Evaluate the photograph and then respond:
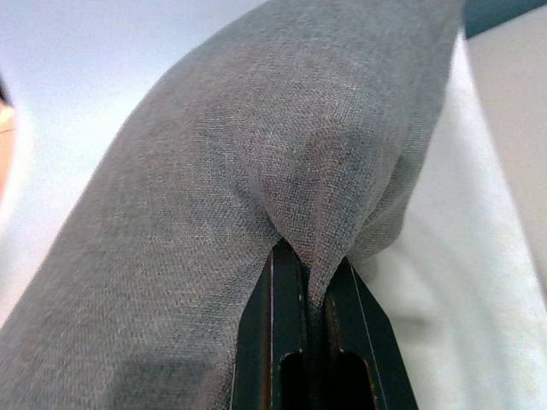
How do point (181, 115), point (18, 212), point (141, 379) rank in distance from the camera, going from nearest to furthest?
point (141, 379) < point (181, 115) < point (18, 212)

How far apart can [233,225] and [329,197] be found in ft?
0.110

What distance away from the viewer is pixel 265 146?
0.101 metres

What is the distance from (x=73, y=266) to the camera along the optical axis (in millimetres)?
129

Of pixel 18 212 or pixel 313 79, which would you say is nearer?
pixel 313 79

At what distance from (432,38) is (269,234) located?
0.146 meters

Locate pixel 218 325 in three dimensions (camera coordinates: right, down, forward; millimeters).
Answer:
(-16, 35, 98)

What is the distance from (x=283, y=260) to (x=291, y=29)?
94 mm

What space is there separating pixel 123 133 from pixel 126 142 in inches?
0.62

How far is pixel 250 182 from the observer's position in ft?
0.342

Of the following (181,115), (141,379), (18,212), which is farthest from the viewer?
(18,212)

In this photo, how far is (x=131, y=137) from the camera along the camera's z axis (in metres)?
0.163

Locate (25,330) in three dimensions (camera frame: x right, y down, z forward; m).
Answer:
(-0.085, 0.045, 0.119)

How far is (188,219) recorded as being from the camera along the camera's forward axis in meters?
0.113

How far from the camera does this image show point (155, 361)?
0.312 feet

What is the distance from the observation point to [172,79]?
0.181m

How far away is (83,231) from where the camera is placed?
0.464 feet

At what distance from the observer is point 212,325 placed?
9.8cm

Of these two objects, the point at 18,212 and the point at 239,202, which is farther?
the point at 18,212

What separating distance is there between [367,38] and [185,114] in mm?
77

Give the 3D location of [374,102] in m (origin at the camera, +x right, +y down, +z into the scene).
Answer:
(0.031, -0.031, 0.108)

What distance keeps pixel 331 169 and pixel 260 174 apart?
2.1 centimetres

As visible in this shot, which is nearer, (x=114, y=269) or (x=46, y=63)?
(x=114, y=269)
